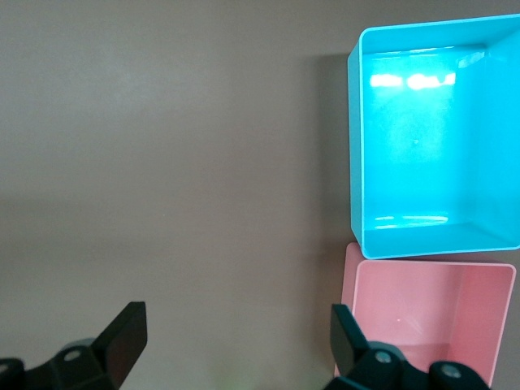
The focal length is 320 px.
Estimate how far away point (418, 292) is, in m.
0.543
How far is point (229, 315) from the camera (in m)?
0.541
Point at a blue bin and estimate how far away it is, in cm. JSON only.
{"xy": [422, 138], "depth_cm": 48.6}
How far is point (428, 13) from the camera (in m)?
0.455
